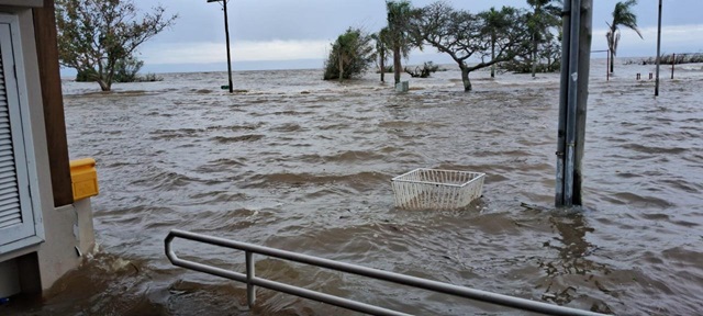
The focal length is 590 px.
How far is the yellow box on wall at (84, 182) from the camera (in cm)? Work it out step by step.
Opposite edges: (81, 158), (86, 198)
Real span: about 36.7 cm
Apparent span = sqrt((86 - 81)^2 + (198 - 158)^2) = 40 px
Distance = focal length * real span / apparent span = 590 * 36.7 / 40 = 541.3 cm
